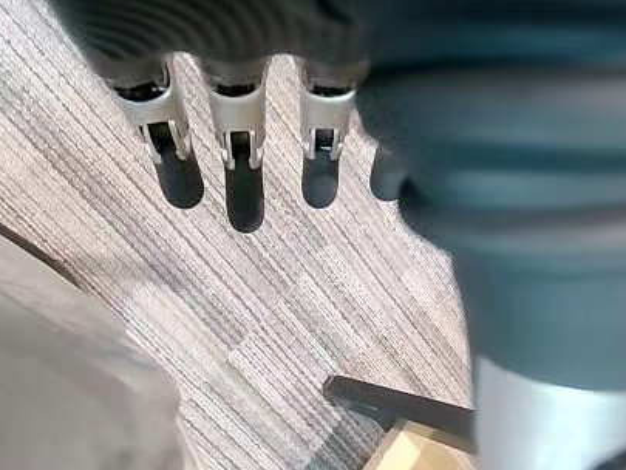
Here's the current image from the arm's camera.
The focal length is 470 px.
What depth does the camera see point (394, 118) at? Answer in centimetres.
Maybe 5.5 centimetres.
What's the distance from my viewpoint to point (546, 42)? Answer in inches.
Maybe 1.7 inches.
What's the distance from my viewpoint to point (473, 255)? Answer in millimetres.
I'd say 54 millimetres.
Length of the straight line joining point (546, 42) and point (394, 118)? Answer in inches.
It's about 0.6 inches.
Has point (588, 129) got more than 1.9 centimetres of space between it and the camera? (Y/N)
Y
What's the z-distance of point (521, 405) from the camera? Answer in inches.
Approximately 2.4 inches.
